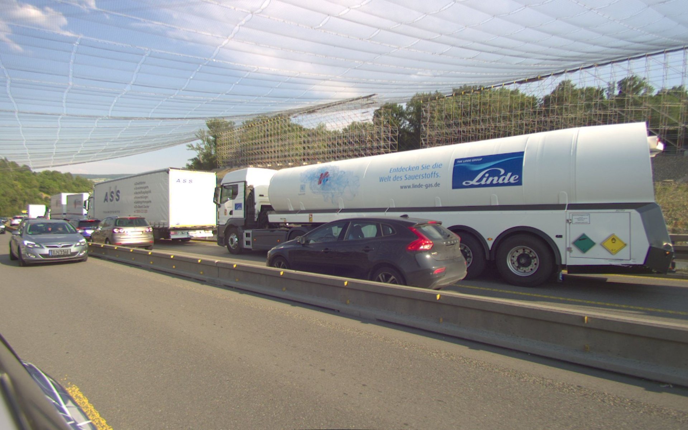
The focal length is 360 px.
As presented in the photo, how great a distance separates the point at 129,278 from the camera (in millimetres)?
8862

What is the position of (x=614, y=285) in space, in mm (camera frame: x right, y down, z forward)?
(5002, 1261, 6487)

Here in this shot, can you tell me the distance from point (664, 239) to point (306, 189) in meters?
8.59

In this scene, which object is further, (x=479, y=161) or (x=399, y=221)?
(x=479, y=161)

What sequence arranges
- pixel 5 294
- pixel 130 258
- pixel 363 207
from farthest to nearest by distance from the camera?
pixel 130 258, pixel 363 207, pixel 5 294

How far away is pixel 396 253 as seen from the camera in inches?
217

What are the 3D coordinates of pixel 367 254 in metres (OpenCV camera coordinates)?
(0.49, 0.66, 5.94)

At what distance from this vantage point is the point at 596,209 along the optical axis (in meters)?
6.44

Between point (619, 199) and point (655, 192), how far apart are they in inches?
19.5

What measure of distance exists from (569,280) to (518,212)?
5.07 ft

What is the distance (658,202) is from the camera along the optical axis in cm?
595

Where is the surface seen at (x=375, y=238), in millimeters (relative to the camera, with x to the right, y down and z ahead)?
(652, 428, 6388)

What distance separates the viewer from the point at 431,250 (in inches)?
207

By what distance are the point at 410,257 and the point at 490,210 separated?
126 inches

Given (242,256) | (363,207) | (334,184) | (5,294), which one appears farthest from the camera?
(242,256)

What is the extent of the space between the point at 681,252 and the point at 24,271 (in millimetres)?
15057

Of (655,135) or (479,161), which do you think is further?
(479,161)

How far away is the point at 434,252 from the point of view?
5.25 m

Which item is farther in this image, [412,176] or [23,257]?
[23,257]

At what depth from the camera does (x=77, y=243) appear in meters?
12.8

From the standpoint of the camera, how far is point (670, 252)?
5803 mm

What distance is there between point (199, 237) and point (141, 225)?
4486 millimetres

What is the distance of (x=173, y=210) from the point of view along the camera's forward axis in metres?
18.4
